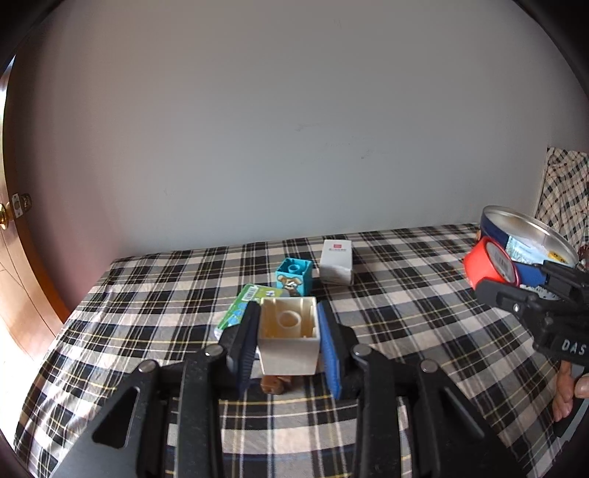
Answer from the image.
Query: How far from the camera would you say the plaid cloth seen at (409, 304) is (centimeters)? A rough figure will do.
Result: 23 centimeters
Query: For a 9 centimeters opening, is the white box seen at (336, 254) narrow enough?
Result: yes
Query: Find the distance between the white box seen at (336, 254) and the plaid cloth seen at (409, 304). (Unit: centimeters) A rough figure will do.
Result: 12 centimeters
